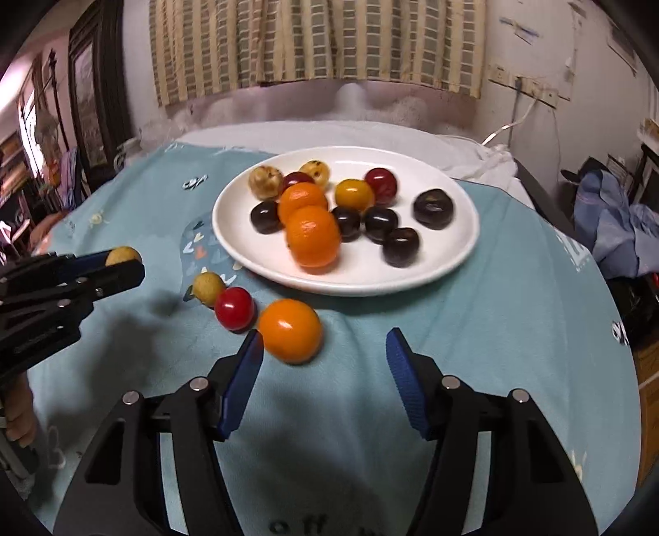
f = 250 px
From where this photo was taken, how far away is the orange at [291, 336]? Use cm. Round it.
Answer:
around 14 cm
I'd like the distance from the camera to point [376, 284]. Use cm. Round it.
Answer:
around 15 cm
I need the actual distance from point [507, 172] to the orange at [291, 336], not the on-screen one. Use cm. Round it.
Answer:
around 40 cm
